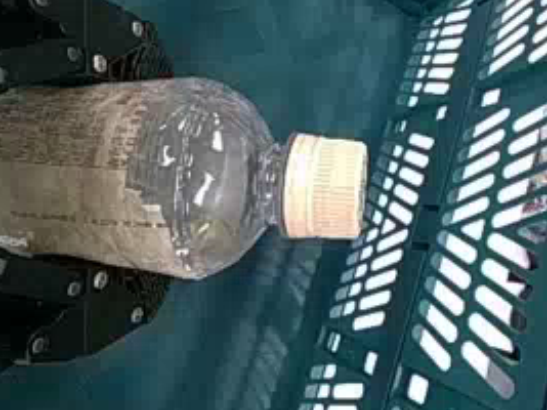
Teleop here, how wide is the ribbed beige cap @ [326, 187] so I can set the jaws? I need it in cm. 2.5 cm.
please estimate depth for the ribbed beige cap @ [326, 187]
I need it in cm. 13.6 cm.
